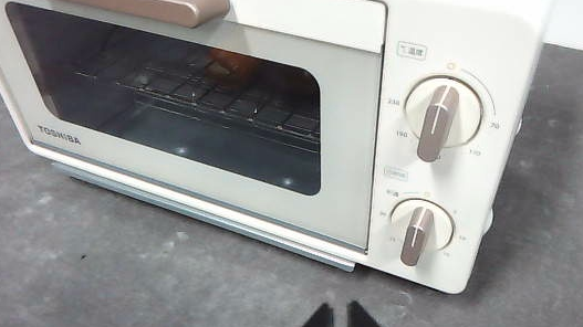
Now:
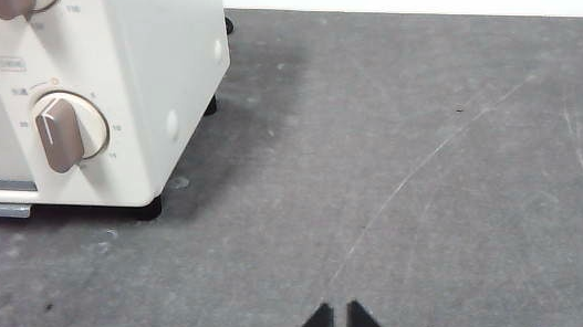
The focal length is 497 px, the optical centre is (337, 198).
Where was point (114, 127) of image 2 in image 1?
[460, 237]
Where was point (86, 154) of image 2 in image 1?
[426, 248]
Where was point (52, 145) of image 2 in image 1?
[412, 247]
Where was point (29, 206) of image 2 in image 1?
[354, 263]
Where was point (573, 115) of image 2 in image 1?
out of view
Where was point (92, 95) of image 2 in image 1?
[454, 211]
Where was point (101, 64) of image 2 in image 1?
[475, 194]
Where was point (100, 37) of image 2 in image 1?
[487, 176]
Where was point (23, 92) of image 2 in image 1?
[395, 194]
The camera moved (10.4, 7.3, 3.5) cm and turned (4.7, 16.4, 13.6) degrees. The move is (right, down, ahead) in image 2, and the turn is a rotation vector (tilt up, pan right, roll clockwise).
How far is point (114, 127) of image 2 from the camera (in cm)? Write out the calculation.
Same point in image 1: (460, 237)
Lens distortion: small
Corrected for the turn = (460, 237) rotated by (-4.7, -16.4, -13.6) degrees = (327, 264)
Parallax in x = 327 - 114 = 213 px
Pixels from centre = 327 - 337 = -10 px
Depth = (focal length × move right - pixels from centre × move ahead) / parallax = (497 × 10.4 - (-10) × 3.5) / 213 = (5168.8 - (-35)) / 213 = 5203.8 / 213 = 24.4 cm
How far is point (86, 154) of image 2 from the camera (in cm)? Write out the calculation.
Same point in image 1: (426, 248)
Lens distortion: small
Corrected for the turn = (426, 248) rotated by (-4.7, -16.4, -13.6) degrees = (298, 283)
Parallax in x = 298 - 86 = 212 px
Pixels from centre = 298 - 337 = -39 px
Depth = (focal length × move right - pixels from centre × move ahead) / parallax = (497 × 10.4 - (-39) × 3.5) / 212 = (5168.8 - (-136.5)) / 212 = 5305.3 / 212 = 25.0 cm
